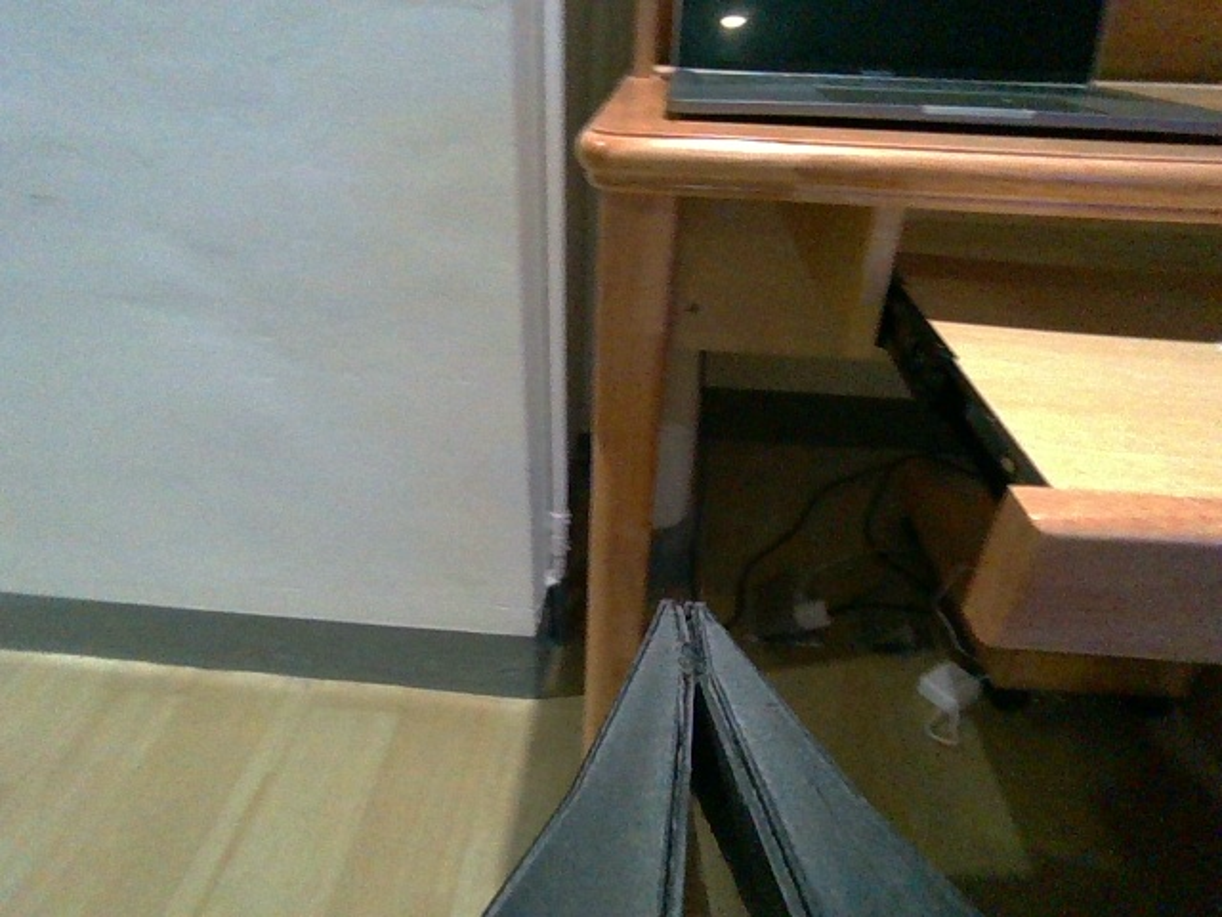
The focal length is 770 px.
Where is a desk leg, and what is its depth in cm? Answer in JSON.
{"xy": [634, 220], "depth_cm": 37.2}
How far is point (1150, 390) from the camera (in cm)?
32.8
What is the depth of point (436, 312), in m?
0.73
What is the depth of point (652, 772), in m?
0.07
